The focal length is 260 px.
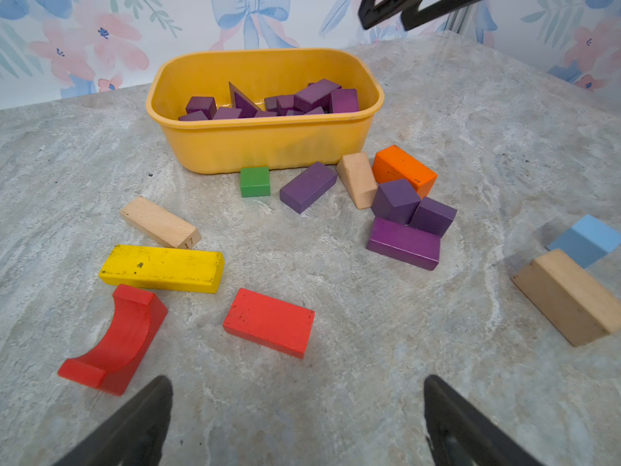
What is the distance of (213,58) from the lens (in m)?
0.329

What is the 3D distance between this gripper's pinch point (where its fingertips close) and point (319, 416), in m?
0.090

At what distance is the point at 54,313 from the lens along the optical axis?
18.9 centimetres

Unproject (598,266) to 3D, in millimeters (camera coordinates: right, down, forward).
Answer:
(260, 28, 248)

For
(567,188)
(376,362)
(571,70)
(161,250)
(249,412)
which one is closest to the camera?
(249,412)

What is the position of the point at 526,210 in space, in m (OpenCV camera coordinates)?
(0.226, -0.022, 0.284)

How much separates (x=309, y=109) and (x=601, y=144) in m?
0.394

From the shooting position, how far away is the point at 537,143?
1.186 feet

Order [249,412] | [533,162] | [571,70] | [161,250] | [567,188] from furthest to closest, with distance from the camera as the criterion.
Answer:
[571,70], [533,162], [567,188], [161,250], [249,412]

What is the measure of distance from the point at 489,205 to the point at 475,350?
0.157 meters

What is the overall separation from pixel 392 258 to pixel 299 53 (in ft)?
0.922

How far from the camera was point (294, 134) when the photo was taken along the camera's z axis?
260 millimetres

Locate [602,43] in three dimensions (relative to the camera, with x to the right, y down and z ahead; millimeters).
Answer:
(506, -308, 483)

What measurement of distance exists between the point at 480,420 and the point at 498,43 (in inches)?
31.25

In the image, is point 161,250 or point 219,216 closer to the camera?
point 161,250

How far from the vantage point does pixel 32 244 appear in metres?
0.224

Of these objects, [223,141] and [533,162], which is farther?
[533,162]

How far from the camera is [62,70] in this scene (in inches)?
14.98

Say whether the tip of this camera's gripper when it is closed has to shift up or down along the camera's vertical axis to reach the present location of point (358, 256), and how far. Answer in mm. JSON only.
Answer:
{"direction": "up", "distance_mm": 31}

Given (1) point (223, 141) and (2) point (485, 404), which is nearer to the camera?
(2) point (485, 404)

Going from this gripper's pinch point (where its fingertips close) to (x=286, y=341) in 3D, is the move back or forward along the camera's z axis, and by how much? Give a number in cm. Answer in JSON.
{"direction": "forward", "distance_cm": 8.1}

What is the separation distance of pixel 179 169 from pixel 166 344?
18.7cm

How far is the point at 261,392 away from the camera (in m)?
0.169

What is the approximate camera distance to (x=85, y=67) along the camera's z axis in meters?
0.391

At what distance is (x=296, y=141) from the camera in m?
0.268

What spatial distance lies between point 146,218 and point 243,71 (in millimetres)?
229

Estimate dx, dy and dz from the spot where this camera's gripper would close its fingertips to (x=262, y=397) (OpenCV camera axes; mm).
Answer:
(-28, 49, 73)
